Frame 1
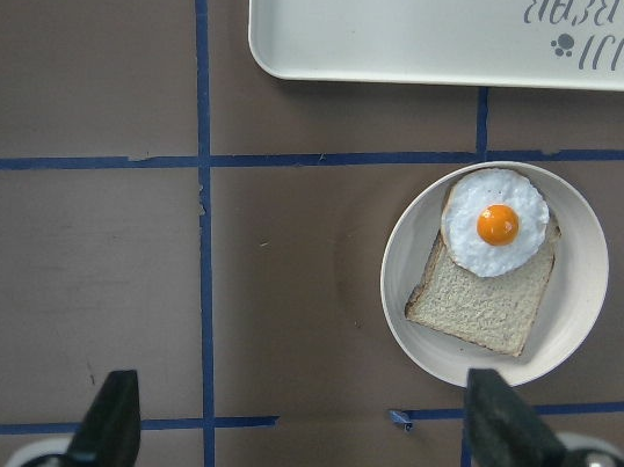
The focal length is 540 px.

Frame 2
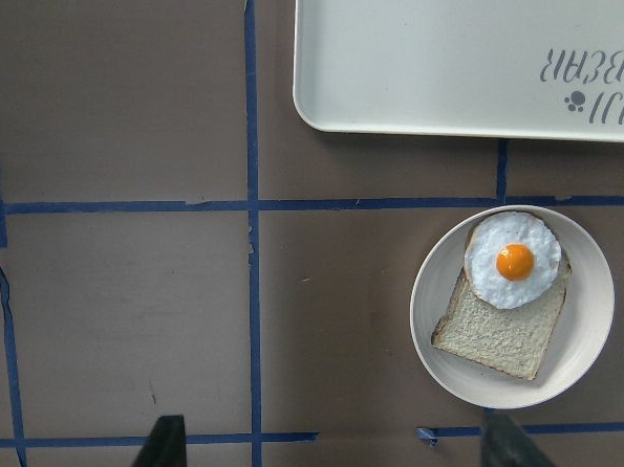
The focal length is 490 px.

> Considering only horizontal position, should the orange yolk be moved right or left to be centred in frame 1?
left
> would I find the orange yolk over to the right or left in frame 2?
right
